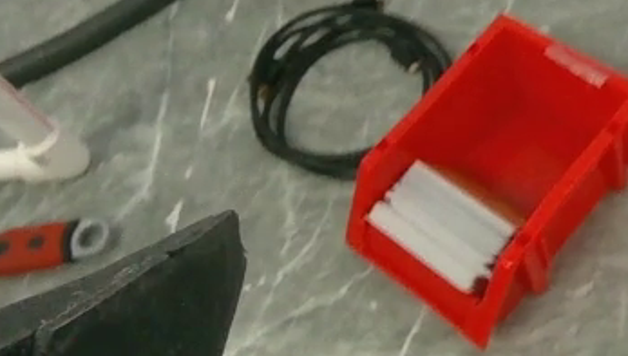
<question>In terms of distance from the camera, does the spot at pixel <529, 351> exceed the spot at pixel <111, 141>? Return a boolean.</question>
<answer>False</answer>
<question>depth from camera for the spot at pixel <28, 317>
In inches, please. No need to be exact.</question>
<answer>About 4 in</answer>
<question>Give the 3D distance separating the spot at pixel <476, 291> and the spot at pixel <111, 141>. In inches, please. No need to be exact.</question>
<answer>About 14 in</answer>
